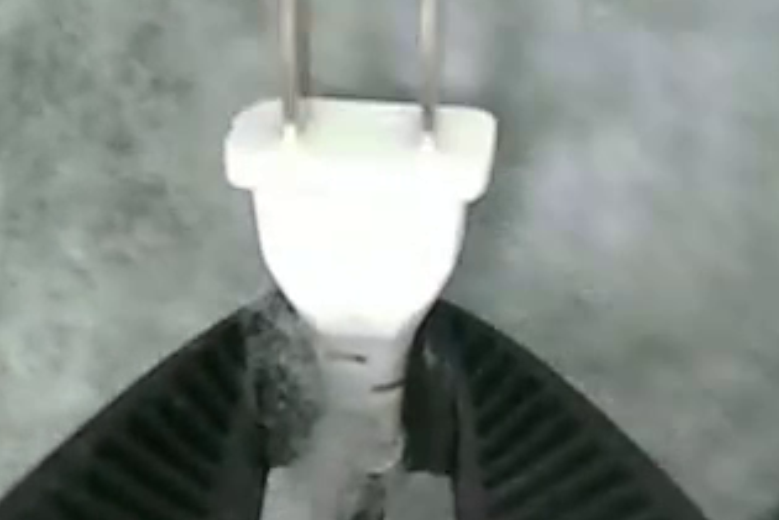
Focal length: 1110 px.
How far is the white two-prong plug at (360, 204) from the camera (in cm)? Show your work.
Real size ~ 2.3 cm
Opposite edges: (225, 158), (460, 238)
Size in the image = sqrt((460 - 225)**2 + (238 - 158)**2) = 248 px
Depth = focal length * real size / size in the image = 1110 * 2.3 / 248 = 10.3 cm
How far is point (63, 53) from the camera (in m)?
0.114
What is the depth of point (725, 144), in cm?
12.2
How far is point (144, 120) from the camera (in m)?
0.117
